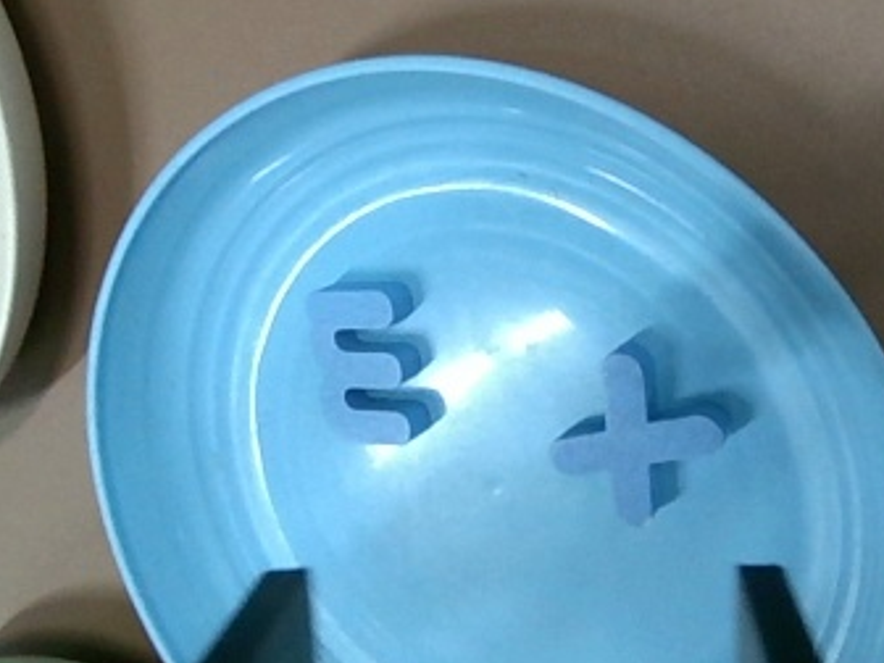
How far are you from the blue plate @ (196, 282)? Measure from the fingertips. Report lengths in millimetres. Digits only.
120

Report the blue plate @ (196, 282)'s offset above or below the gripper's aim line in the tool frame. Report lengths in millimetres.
up: 39

